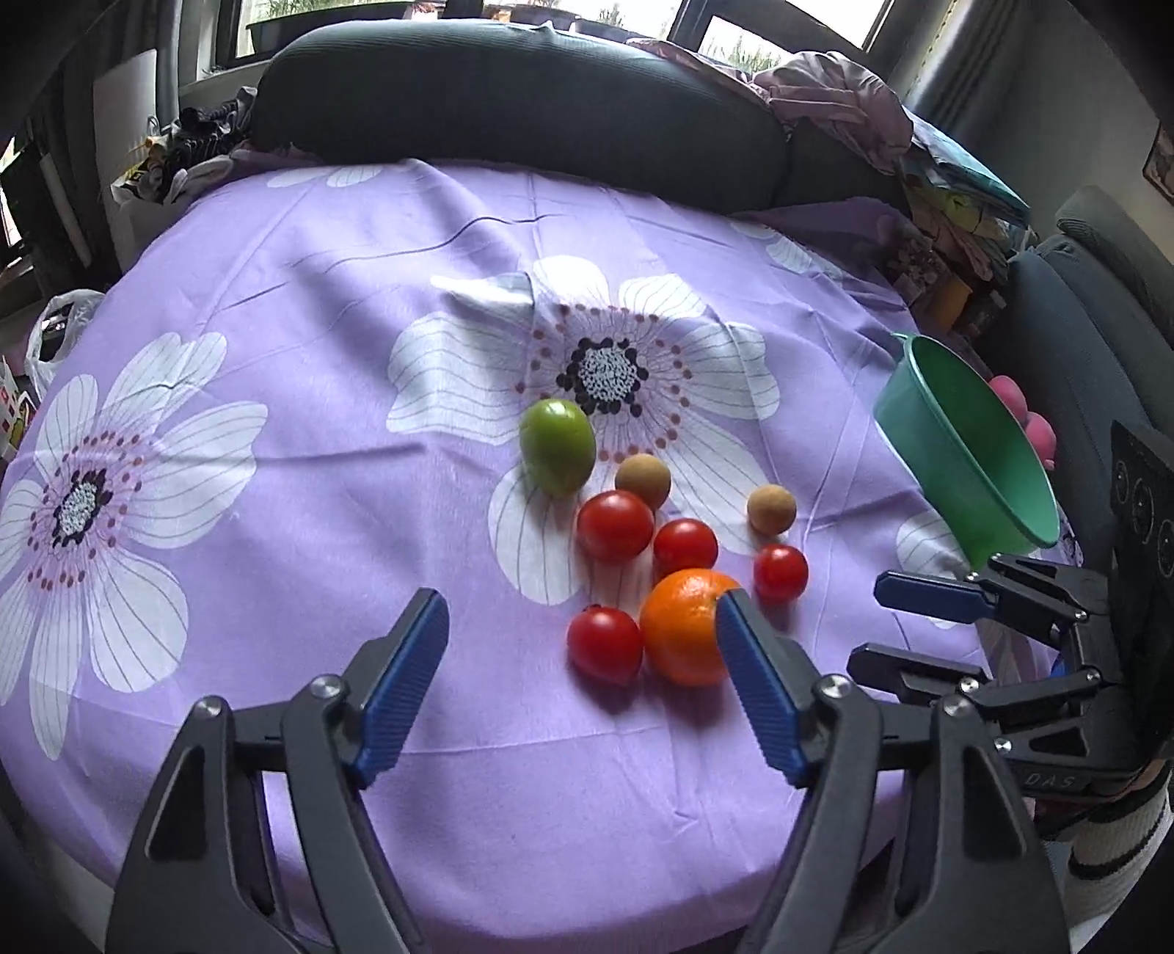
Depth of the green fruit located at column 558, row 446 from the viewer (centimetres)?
approximately 18.9 centimetres

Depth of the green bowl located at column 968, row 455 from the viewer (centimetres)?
approximately 19.5 centimetres

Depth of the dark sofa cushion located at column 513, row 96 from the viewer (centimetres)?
approximately 39.0 centimetres

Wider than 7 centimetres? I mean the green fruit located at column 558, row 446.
no

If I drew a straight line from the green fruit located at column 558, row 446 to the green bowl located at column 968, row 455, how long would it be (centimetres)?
approximately 23.7 centimetres

